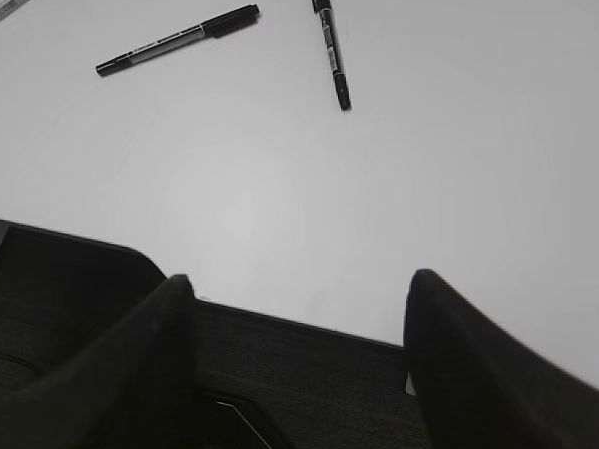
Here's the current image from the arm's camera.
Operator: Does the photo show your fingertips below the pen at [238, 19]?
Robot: yes
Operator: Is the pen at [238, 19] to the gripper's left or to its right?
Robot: left
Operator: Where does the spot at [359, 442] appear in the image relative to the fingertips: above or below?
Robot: below
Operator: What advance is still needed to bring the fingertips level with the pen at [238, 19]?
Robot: 326 mm
